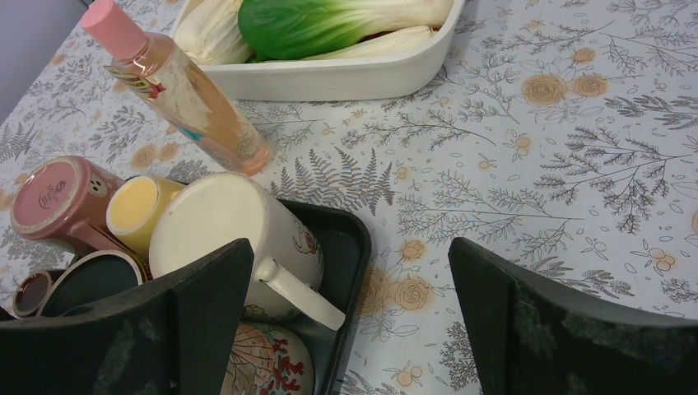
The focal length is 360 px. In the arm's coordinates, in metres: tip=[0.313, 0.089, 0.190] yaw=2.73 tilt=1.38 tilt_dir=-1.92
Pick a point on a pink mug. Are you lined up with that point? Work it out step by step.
Pink mug: at (68, 188)
Spot straight below the gripper: (412, 319)
Gap right in the image ≈ -0.282 m
Gap up in the image ≈ 0.105 m
Image right, in the arm's axes = (cos(yaw), sin(yaw)) = (cos(2.73), sin(2.73)) = (-0.916, 0.400)
Image up, in the arm's axes = (-sin(yaw), cos(yaw)) = (-0.400, -0.916)
Move = gap right * image right + gap up * image up = -0.282 * (-0.916, 0.400) + 0.105 * (-0.400, -0.916) = (0.216, -0.209) m
New position = tip + move = (0.313, 0.089) + (0.216, -0.209) = (0.529, -0.120) m
Distance to move = sqrt(0.216^2 + (-0.209)^2) = 0.301 m
Lined up (within 0.02 m)? 0.301 >= 0.02, so no
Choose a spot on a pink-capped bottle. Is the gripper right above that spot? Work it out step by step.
Pink-capped bottle: at (151, 66)
Spot straight below the gripper: (412, 319)
Gap right in the image ≈ -0.164 m
Gap up in the image ≈ 0.168 m
Image right, in the arm's axes = (cos(yaw), sin(yaw)) = (cos(2.73), sin(2.73)) = (-0.916, 0.400)
Image up, in the arm's axes = (-sin(yaw), cos(yaw)) = (-0.400, -0.916)
Move = gap right * image right + gap up * image up = -0.164 * (-0.916, 0.400) + 0.168 * (-0.400, -0.916) = (0.083, -0.219) m
New position = tip + move = (0.313, 0.089) + (0.083, -0.219) = (0.396, -0.130) m
Distance to move = sqrt(0.083^2 + (-0.219)^2) = 0.234 m
Lined up (within 0.02 m)? 0.234 >= 0.02, so no
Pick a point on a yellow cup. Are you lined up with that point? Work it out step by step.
Yellow cup: at (139, 202)
Spot straight below the gripper: (412, 319)
Gap right in the image ≈ -0.209 m
Gap up in the image ≈ 0.087 m
Image right, in the arm's axes = (cos(yaw), sin(yaw)) = (cos(2.73), sin(2.73)) = (-0.916, 0.400)
Image up, in the arm's axes = (-sin(yaw), cos(yaw)) = (-0.400, -0.916)
Move = gap right * image right + gap up * image up = -0.209 * (-0.916, 0.400) + 0.087 * (-0.400, -0.916) = (0.157, -0.163) m
New position = tip + move = (0.313, 0.089) + (0.157, -0.163) = (0.470, -0.074) m
Distance to move = sqrt(0.157^2 + (-0.163)^2) = 0.226 m
Lined up (within 0.02 m)? 0.226 >= 0.02, so no
